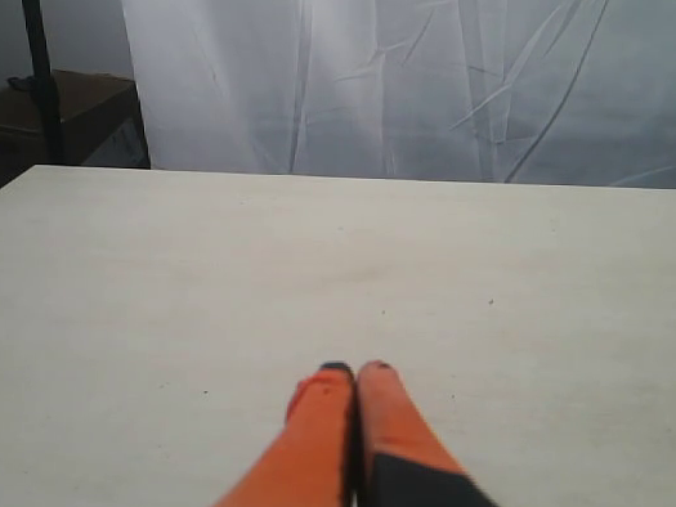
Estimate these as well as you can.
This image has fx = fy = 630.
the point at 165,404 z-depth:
39.8 cm
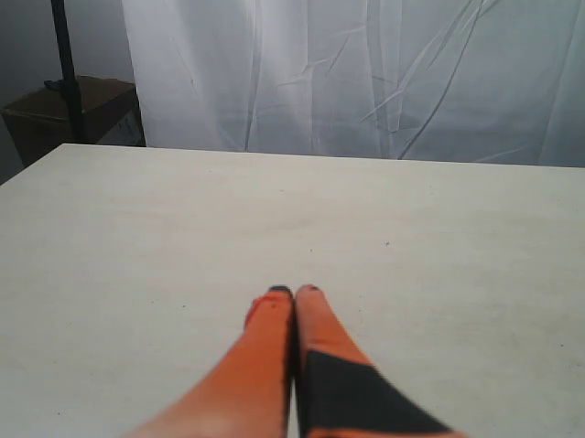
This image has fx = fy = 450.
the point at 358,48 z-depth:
74.6 cm
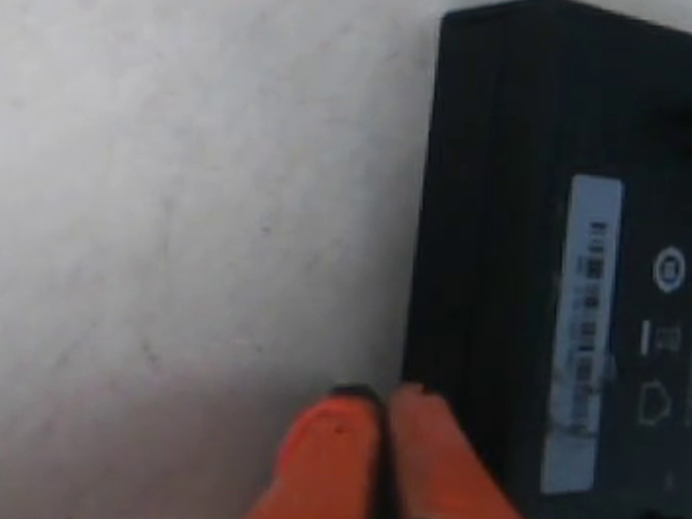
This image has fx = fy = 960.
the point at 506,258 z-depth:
11.9 cm
